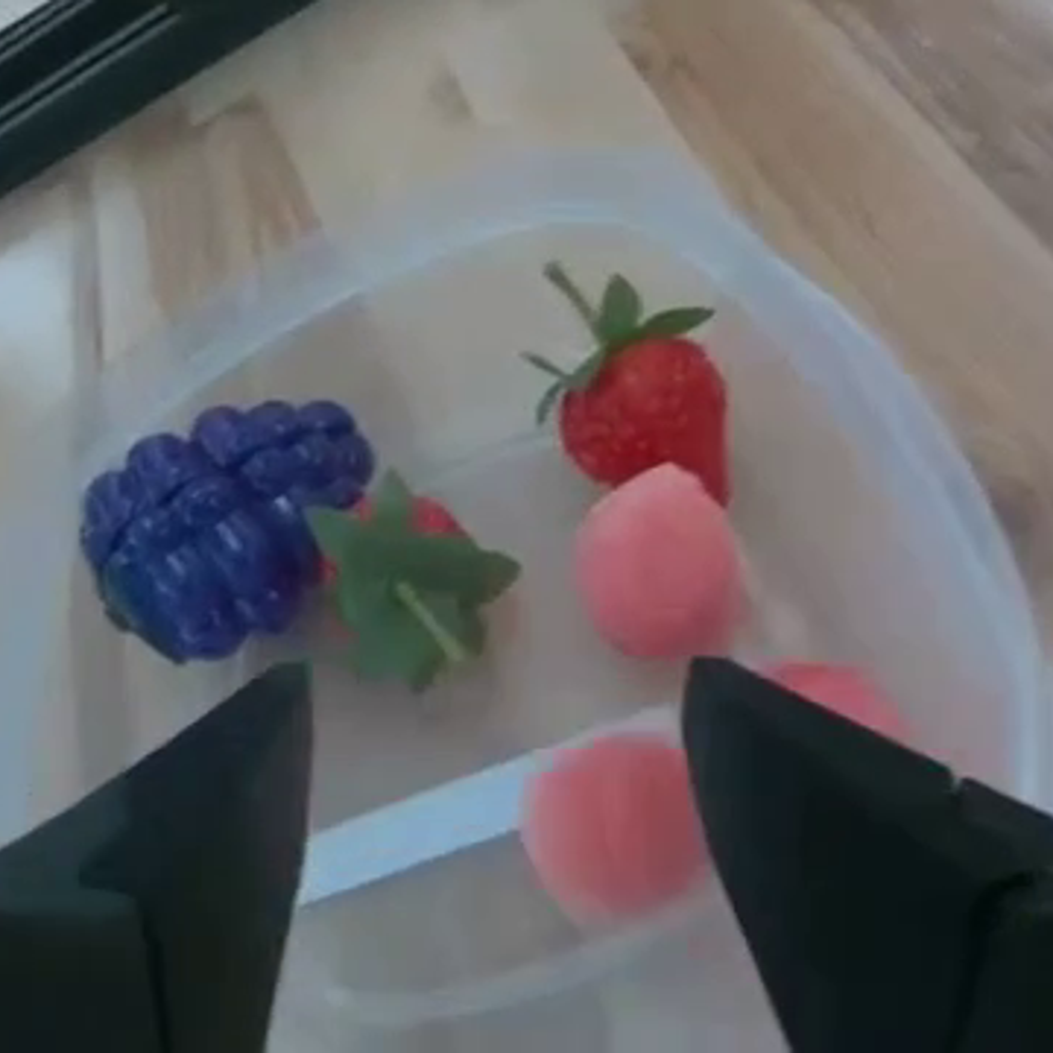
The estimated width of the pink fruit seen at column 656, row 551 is 0.026 meters.
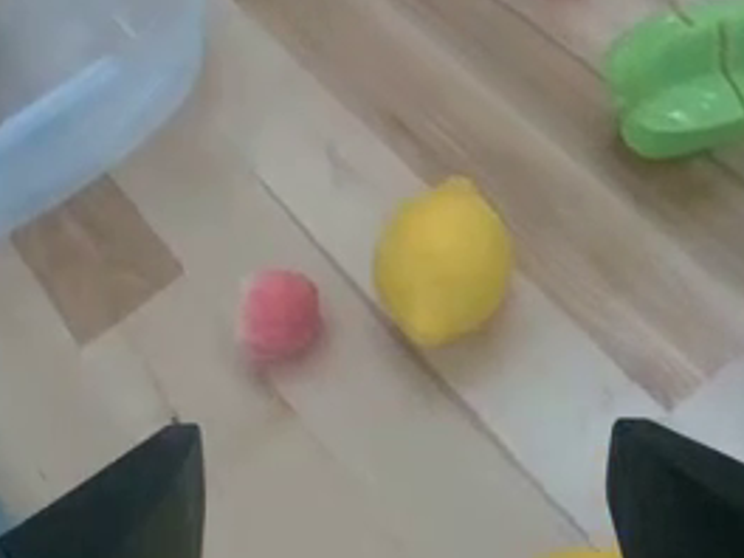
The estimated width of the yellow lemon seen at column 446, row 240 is 0.043 meters.
